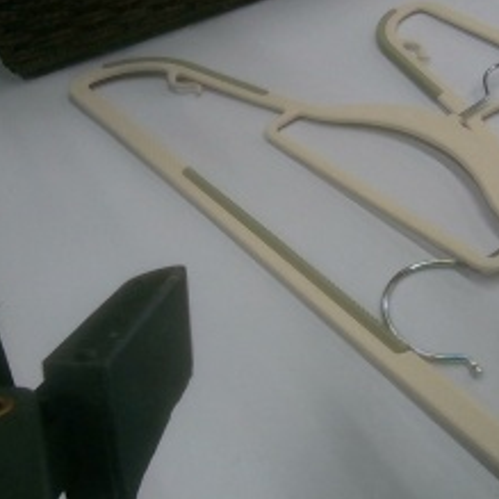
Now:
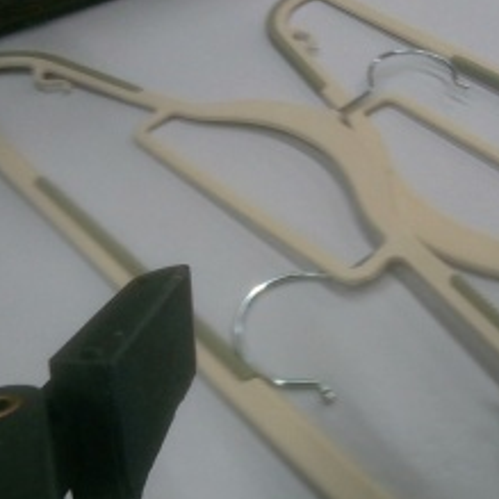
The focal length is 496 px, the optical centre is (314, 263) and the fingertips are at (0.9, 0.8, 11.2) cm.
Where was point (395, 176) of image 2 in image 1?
out of view
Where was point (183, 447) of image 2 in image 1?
[346, 409]
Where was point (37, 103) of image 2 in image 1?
[173, 103]
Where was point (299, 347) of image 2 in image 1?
[446, 326]
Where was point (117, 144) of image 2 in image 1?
[250, 141]
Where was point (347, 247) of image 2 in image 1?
[480, 239]
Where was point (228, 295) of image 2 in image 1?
[373, 278]
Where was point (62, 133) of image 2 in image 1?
[200, 130]
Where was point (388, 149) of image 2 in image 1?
out of view
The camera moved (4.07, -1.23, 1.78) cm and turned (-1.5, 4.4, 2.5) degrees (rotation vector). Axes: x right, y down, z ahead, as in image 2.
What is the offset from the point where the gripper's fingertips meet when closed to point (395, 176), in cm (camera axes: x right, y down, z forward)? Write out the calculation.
In image 1: out of view, so can't triangulate
Depth by eye ≈ 22.0 cm
Right of the camera = (x - centre x) * depth / focal length = (395 - 314) * 22.0 / 496 = 3.6 cm
Down from the camera = (y - centre y) * depth / focal length = (176 - 263) * 22.0 / 496 = -3.9 cm
Offset = (right, down, depth) - fingertips = (3.6, -3.9, 22.0) - (0.9, 0.8, 11.2) = (2.7, -4.7, 10.8) cm
Between the fingers? no
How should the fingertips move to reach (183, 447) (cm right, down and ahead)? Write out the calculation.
In image 1: (346, 409)
Lens distortion: small
Corrected for the turn = (346, 409) rotated by (1.5, -4.4, -2.5) degrees = (314, 394)
Disparity in x = 314 - 183 = 131 px
Pixels from centre = 314 - 314 = 0 px
Depth = (focal length * move right - pixels from centre * move ahead) / disparity = (496 * 4.07 - 0 * 1.78) / 131 = (2018.72 - 0) / 131 = 2018.72 / 131 = 15.4 cm
Right of the camera = (x - centre x) * depth / focal length = (183 - 314) * 15.4 / 496 = -4.1 cm
Down from the camera = (y - centre y) * depth / focal length = (447 - 263) * 15.4 / 496 = 5.7 cm
Offset = (right, down, depth) - fingertips = (-4.1, 5.7, 15.4) - (0.9, 0.8, 11.2) = (-5.0, 4.9, 4.2) cm
Between the fingers? no
